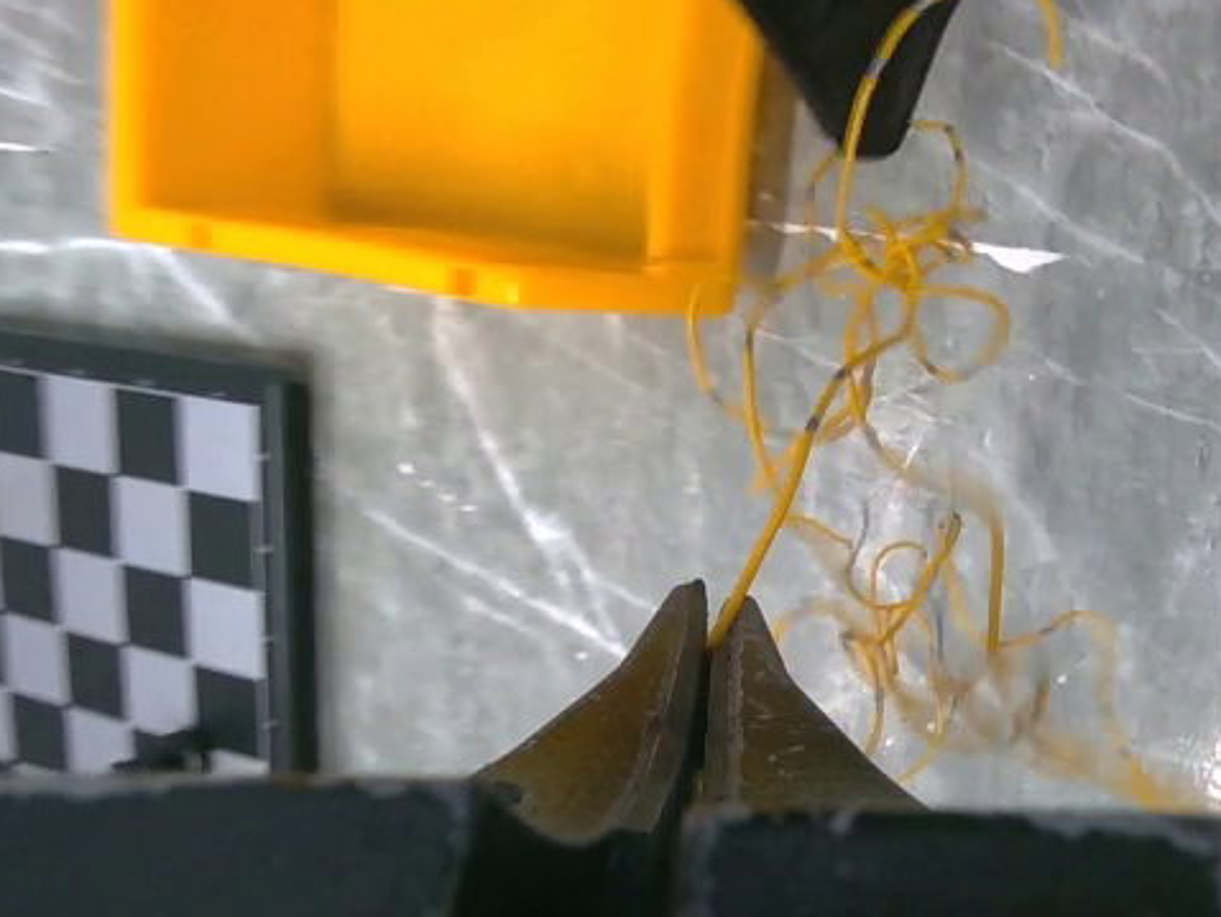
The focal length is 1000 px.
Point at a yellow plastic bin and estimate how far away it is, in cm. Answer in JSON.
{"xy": [461, 85], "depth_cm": 33.2}
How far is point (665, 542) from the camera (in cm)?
34.1
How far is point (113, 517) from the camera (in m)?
0.396
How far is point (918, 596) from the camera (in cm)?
31.5
